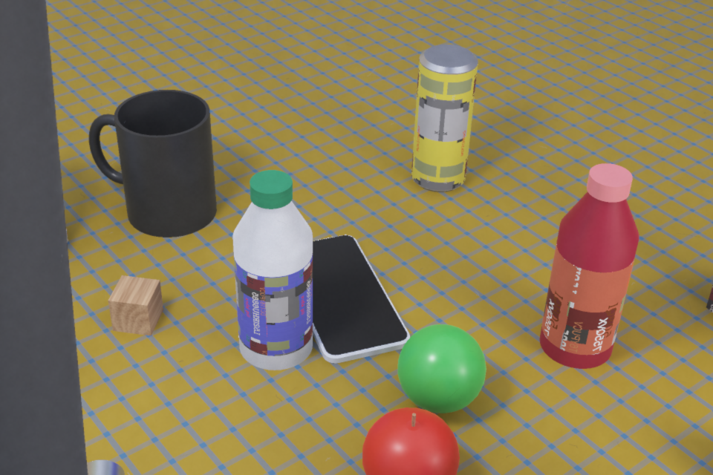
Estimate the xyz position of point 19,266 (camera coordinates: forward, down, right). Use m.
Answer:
(0.313, 0.009, -0.103)

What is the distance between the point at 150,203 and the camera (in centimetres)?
90.1

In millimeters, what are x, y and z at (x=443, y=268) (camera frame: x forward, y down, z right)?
(896, 27, 75)

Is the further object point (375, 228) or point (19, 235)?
point (375, 228)

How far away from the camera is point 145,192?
35.23 inches

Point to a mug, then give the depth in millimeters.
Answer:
[163,163], 874 millimeters

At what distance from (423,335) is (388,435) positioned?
0.10 m

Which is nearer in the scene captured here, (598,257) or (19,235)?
(19,235)

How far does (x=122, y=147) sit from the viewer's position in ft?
2.90

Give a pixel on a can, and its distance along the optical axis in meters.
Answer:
(443, 116), 0.934 meters

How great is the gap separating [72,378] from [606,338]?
1.695ft

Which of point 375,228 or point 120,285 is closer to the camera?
point 120,285

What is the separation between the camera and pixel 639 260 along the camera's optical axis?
911mm

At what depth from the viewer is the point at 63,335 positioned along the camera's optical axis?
13.60 inches

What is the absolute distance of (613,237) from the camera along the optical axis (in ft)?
2.40

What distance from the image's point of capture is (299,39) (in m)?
1.24

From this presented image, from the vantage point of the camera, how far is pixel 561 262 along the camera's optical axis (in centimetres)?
75.9

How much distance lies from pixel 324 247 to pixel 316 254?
0.50 inches

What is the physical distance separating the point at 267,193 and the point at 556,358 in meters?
0.27
